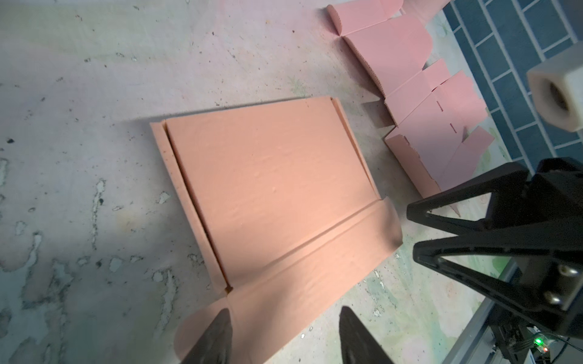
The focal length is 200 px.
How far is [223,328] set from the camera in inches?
3.19

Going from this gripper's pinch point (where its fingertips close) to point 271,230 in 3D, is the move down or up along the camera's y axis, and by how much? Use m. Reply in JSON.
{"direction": "up", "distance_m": 0.031}

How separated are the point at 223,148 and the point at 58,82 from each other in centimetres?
12.1

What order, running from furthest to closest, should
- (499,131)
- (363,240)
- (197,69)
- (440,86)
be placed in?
(499,131) > (440,86) > (197,69) > (363,240)

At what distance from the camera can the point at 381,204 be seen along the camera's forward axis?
0.18 m

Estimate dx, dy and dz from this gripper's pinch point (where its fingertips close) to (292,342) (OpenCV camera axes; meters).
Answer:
(0.008, 0.058, 0.072)

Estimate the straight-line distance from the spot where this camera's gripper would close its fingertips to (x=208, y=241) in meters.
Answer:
0.06

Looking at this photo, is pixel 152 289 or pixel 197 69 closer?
pixel 152 289

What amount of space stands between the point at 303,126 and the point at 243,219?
0.09 metres

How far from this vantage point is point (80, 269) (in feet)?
0.41

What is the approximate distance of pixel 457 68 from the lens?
1.485 ft

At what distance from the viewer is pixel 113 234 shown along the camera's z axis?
13.4cm

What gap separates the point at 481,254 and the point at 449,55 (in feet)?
1.70

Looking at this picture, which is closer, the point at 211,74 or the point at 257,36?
the point at 211,74

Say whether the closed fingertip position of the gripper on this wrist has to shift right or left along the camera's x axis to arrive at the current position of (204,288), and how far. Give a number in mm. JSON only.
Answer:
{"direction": "left", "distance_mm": 57}

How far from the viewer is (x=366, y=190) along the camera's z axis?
0.18 meters

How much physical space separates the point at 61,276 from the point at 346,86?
31.8 centimetres

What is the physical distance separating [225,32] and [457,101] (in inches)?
16.87

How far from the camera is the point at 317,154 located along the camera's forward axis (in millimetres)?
171

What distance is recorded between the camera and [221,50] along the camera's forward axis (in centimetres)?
20.0

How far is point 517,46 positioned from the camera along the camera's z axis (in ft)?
1.52

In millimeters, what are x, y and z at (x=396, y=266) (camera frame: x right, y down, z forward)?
(130, 73, 236)

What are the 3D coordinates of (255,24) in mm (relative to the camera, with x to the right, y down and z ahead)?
(-31, -181, 227)

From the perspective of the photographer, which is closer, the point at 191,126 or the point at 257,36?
the point at 191,126

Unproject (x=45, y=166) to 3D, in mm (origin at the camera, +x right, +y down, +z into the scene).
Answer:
(-148, -19, 127)

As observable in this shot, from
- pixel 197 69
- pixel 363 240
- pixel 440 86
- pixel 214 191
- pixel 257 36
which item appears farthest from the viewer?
pixel 440 86

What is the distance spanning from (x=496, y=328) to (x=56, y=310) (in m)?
0.47
